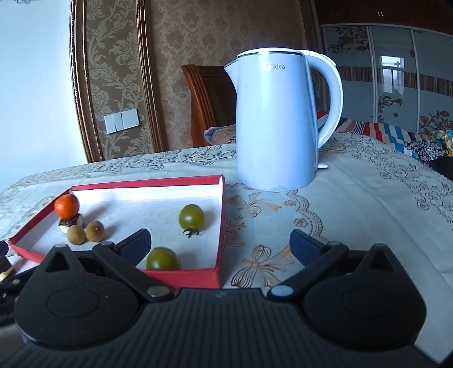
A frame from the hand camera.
Someone mistakenly called the smaller of these two the bigger one. Which did they call bigger, the green tomato near (191,219) or the white electric kettle? Answer in JSON. -> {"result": "the green tomato"}
If you wanted to hide one of these under the other, which would go on top, the green tomato near (191,219) or the white electric kettle? Answer in JSON. -> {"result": "the white electric kettle"}
Would a robot that believes the green tomato near (191,219) is further right than the white electric kettle in this view be mistaken? Answer in JSON. -> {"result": "yes"}
If the white electric kettle rolls and bumps the green tomato near (191,219), does the green tomato near (191,219) get pushed left or right as the camera sees it? Answer in JSON. -> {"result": "left"}
If the photo were a map with north at the top, would the white electric kettle be north of the green tomato near (191,219)? Answer in JSON. -> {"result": "yes"}
